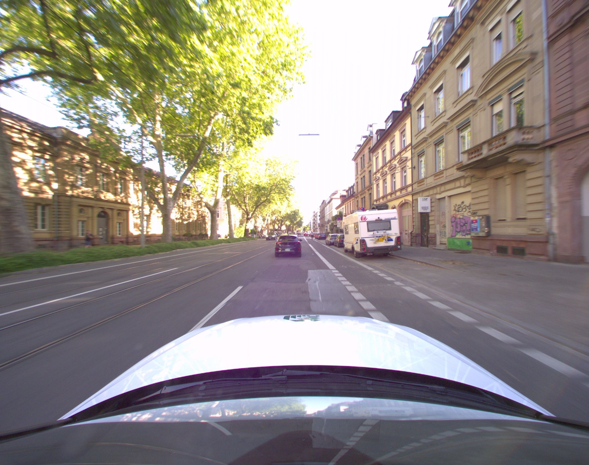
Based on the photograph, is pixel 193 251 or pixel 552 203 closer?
pixel 552 203

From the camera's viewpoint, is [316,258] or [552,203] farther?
[316,258]

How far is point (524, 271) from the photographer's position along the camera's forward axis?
23.6 ft

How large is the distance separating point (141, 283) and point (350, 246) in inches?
463

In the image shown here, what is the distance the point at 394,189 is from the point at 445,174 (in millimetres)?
9204

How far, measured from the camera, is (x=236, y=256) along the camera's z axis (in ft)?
46.8

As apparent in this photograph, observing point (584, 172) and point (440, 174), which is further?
point (440, 174)

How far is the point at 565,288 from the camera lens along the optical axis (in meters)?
5.36

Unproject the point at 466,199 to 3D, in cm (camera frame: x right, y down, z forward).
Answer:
(1004, -186, 1322)

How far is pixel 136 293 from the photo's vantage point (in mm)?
5718

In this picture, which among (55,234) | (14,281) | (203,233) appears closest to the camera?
(14,281)

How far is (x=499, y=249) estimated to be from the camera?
10.8 metres

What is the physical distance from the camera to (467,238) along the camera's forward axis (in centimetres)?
1294

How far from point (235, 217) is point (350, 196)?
43.9m

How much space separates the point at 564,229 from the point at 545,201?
122 centimetres

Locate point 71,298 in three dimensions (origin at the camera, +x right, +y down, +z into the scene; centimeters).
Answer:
(-542, 159, 526)

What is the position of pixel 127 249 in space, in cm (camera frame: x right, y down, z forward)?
(-1175, 125, 1513)

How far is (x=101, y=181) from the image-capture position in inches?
995

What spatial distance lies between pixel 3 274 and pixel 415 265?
55.0 ft

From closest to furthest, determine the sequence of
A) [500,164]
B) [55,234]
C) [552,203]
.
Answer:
[552,203] → [500,164] → [55,234]

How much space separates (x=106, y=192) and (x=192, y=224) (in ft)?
63.3

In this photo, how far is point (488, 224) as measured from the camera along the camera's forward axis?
11020 millimetres

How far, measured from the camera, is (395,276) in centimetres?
789
